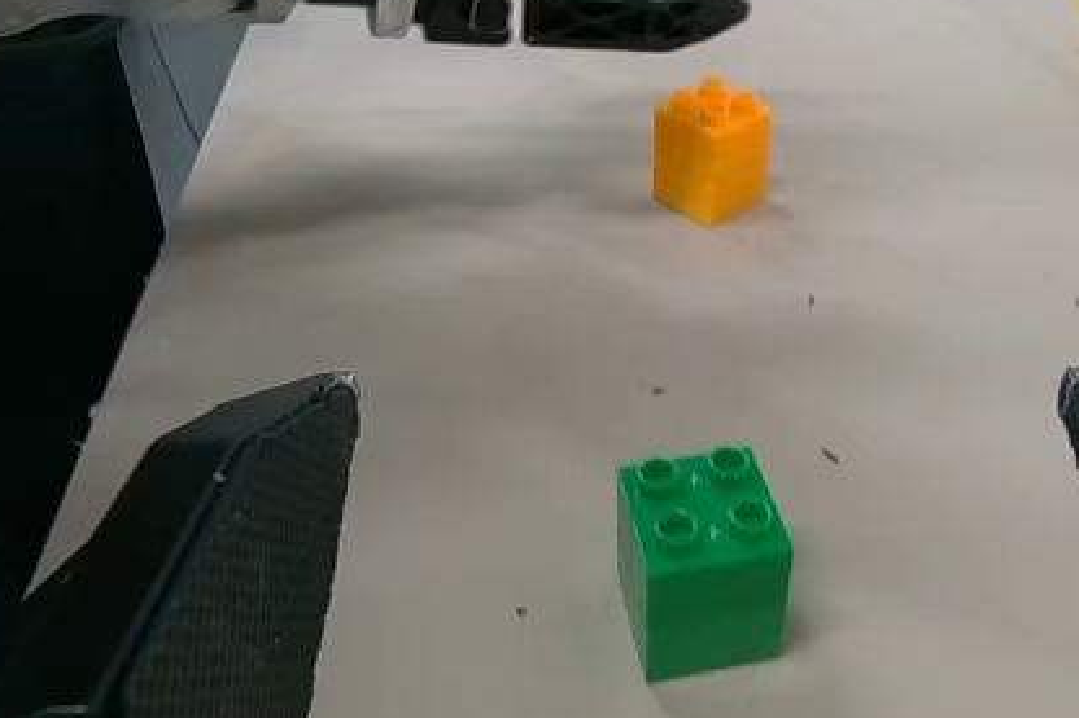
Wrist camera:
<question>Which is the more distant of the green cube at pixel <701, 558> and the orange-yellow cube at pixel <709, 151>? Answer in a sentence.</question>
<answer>Between the green cube at pixel <701, 558> and the orange-yellow cube at pixel <709, 151>, the object deeper in the scene is the orange-yellow cube.</answer>
